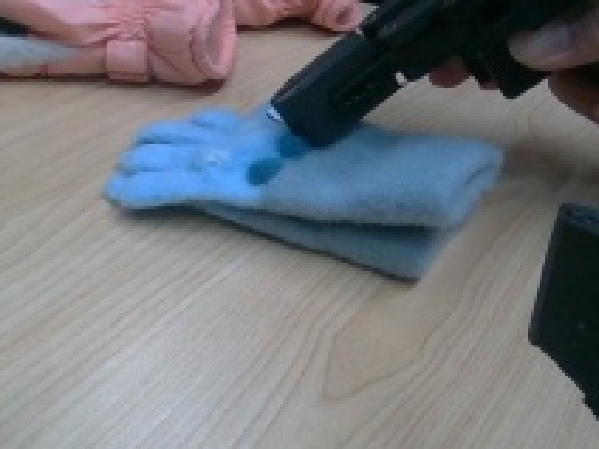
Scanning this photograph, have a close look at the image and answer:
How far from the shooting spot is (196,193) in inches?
8.70

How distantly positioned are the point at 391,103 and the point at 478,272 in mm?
143

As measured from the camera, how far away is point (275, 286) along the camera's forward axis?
0.670 ft

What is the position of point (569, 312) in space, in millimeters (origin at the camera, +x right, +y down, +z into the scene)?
(37, 12, 94)

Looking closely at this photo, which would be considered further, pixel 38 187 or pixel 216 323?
pixel 38 187

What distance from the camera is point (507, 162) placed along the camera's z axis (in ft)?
0.978

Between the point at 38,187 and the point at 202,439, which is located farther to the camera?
the point at 38,187

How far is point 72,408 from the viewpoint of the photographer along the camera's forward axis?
152 millimetres

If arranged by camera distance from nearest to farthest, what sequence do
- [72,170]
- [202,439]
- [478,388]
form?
1. [202,439]
2. [478,388]
3. [72,170]

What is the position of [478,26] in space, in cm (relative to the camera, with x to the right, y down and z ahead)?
(5.5, -6.3, 20.5)

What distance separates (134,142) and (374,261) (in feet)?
0.361

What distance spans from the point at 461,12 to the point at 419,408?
0.395 feet

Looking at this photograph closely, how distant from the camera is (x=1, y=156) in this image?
9.87 inches

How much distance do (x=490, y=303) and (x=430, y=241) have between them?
0.088 ft

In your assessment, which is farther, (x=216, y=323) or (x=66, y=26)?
(x=66, y=26)

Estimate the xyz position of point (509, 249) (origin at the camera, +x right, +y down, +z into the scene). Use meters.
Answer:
(0.074, 0.009, 0.240)

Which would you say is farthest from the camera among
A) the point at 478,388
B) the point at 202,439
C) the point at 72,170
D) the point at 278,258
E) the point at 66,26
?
the point at 66,26

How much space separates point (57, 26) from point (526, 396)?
266mm

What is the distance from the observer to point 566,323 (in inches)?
3.73

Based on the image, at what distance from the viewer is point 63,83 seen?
1.057ft

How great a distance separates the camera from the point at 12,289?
0.184 m

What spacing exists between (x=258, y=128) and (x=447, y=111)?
0.439ft

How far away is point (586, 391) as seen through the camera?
9.3cm
